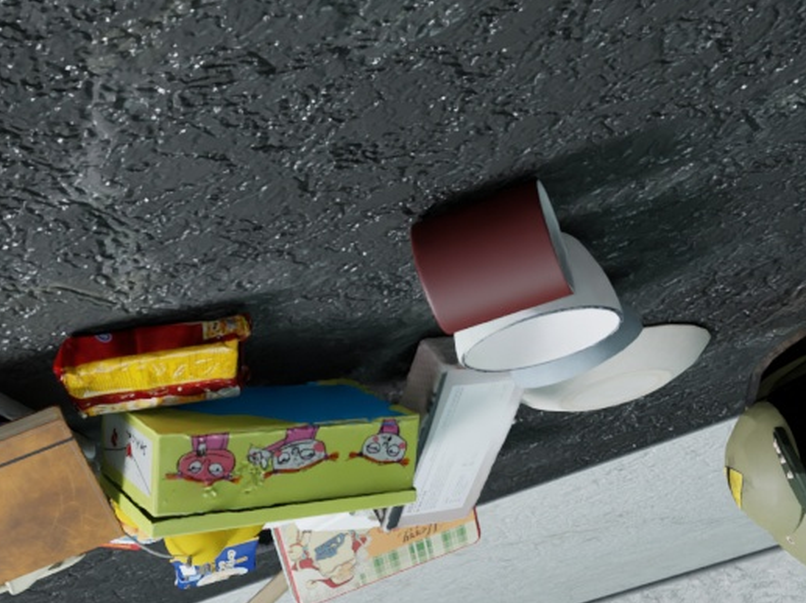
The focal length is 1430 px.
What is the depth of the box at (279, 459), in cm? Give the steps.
Edges: (99, 472), (420, 427)
Real size: about 24.7 cm
Size in pixels = sqrt((420 - 99)^2 + (472 - 427)^2) = 324 px
Depth = focal length * real size / size in pixels = 1430 * 24.7 / 324 = 109.0 cm
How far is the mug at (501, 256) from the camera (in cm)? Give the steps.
Edges: (419, 279), (560, 232)
Real size: about 9.4 cm
Size in pixels = sqrt((560 - 419)^2 + (279 - 232)^2) = 149 px
Depth = focal length * real size / size in pixels = 1430 * 9.4 / 149 = 90.2 cm
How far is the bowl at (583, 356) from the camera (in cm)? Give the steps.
Edges: (526, 387), (641, 318)
Real size: about 10.1 cm
Size in pixels = sqrt((641 - 526)^2 + (387 - 318)^2) = 134 px
Depth = focal length * real size / size in pixels = 1430 * 10.1 / 134 = 107.8 cm
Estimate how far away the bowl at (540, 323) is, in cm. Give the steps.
Edges: (464, 365), (589, 251)
Real size: about 11.7 cm
Size in pixels = sqrt((589 - 464)^2 + (365 - 251)^2) = 169 px
Depth = focal length * real size / size in pixels = 1430 * 11.7 / 169 = 99.0 cm
